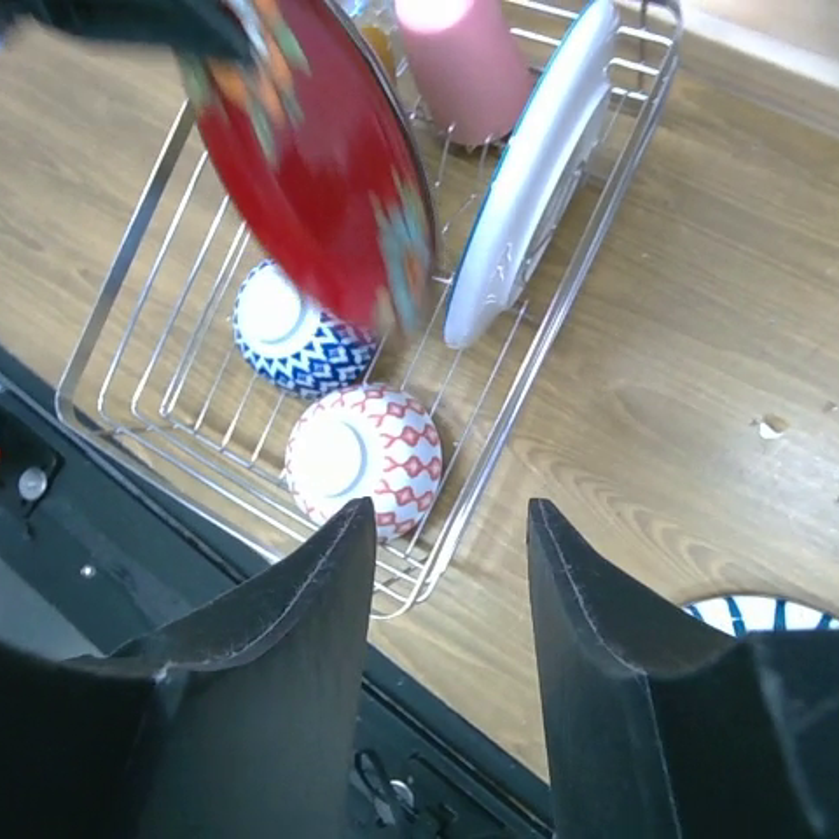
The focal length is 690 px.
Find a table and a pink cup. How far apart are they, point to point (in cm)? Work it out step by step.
Table: pixel (755, 350), depth ≈ 46.0 cm
Pink cup: pixel (457, 60), depth ≈ 42.0 cm
Difference in the image plane ≈ 26.5 cm
Depth difference = 46.0 - 42.0 = 4.0 cm
Total distance = √(difference in the image plane² + depth difference²) = √(26.5² + 4.0²) = 26.8 cm
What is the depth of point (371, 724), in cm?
51.2
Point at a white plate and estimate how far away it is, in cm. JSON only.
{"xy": [526, 175], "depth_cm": 30.6}
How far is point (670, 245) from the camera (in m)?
0.484
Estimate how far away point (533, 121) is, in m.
0.298
